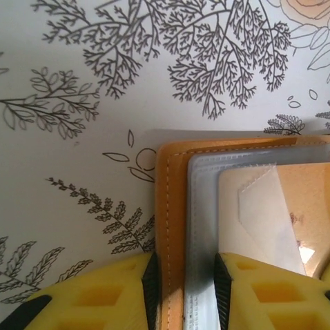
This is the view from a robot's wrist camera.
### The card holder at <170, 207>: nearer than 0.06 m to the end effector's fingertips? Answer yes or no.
Yes.

